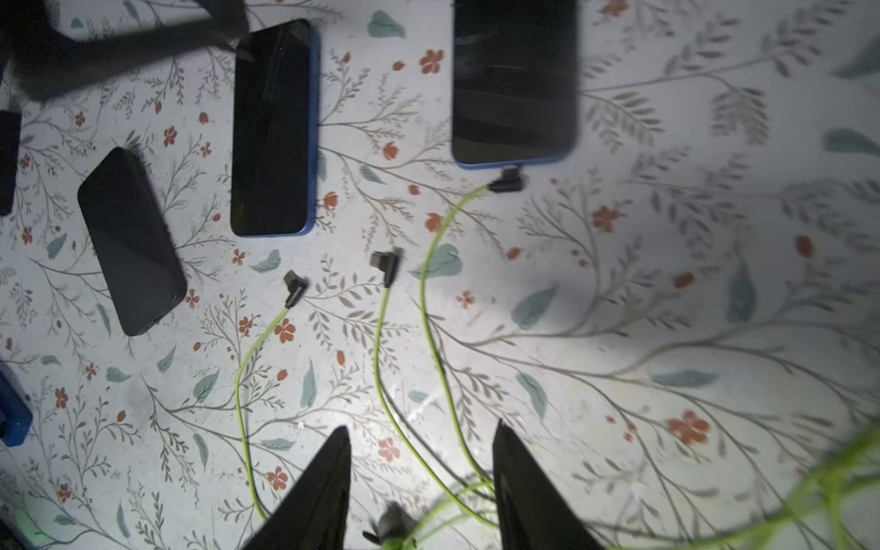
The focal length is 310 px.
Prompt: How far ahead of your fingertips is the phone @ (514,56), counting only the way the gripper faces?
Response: 15.2 cm

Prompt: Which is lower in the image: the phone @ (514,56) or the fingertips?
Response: The fingertips

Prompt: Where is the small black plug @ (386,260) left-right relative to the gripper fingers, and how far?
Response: 2.7 cm to the left

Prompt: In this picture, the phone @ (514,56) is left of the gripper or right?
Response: Right

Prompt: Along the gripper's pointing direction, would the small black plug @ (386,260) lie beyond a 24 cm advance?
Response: No

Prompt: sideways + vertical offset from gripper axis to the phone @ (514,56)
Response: 5.0 cm to the right, 11.2 cm up

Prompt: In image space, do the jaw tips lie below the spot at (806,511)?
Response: No

